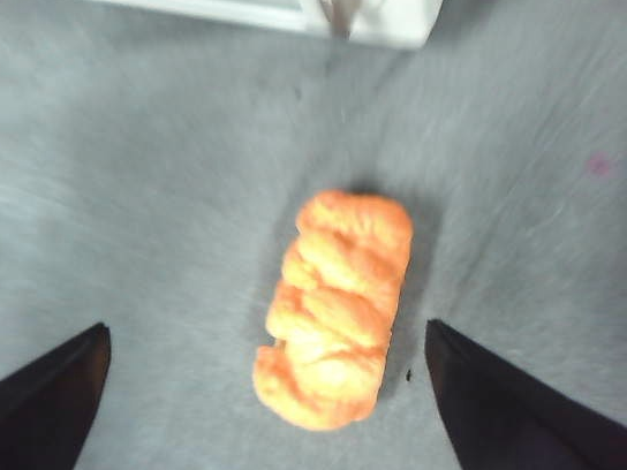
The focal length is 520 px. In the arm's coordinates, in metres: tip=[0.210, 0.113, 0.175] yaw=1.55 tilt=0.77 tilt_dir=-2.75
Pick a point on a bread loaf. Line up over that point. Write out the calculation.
Bread loaf: at (335, 305)
Spot straight below the gripper: (360, 359)
Offset right in the picture ≈ -0.008 m
Offset up in the picture ≈ 0.022 m
Picture right, in the arm's axes = (cos(yaw), sin(yaw)) = (cos(1.55), sin(1.55)) = (0.021, 1.000)
Picture up, in the arm's axes = (-sin(yaw), cos(yaw)) = (-1.000, 0.021)
Move = offset right × picture right + offset up × picture up = -0.008 × (0.021, 1.000) + 0.022 × (-1.000, 0.021) = (-0.022, -0.008) m
New position = tip + move = (0.210, 0.113) + (-0.022, -0.008) = (0.188, 0.105) m
Length of the move = √((-0.022)² + (-0.008)²) = 0.023 m
Already lined up (within 0.02 m)? 0.023 ≥ 0.02, so no
